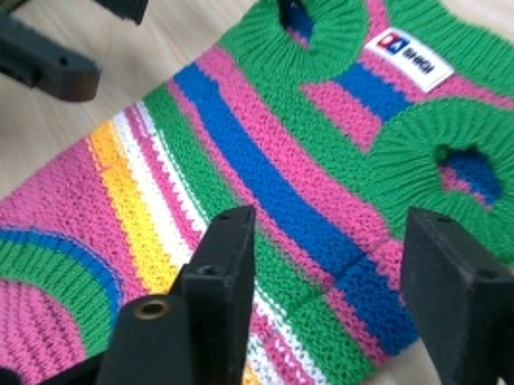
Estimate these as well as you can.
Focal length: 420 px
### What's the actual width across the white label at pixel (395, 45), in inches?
0.6

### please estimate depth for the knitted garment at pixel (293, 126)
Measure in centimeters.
17.0

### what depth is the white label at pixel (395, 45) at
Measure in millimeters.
171

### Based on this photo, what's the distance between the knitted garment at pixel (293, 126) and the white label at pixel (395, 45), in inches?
2.1

